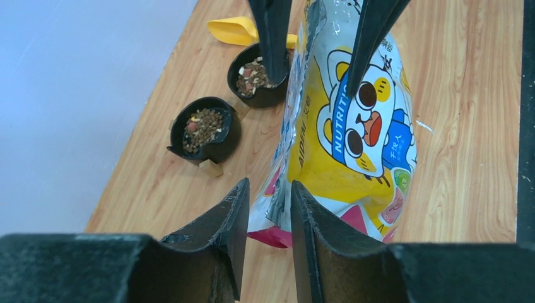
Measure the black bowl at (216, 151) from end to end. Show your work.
Physical span ≈ 12.9 cm
Opposite edges: (191, 162), (222, 99)
Span in pixels = sqrt((222 - 191)^2 + (162 - 99)^2) = 70 px
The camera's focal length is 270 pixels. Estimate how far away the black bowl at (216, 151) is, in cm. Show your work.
Distance = focal length * physical span / span in pixels = 270 * 12.9 / 70 = 49.8 cm
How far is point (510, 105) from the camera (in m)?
0.38
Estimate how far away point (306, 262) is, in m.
0.08
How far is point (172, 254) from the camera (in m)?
0.04
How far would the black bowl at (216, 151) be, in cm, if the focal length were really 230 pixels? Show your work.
Distance = focal length * physical span / span in pixels = 230 * 12.9 / 70 = 42.4 cm
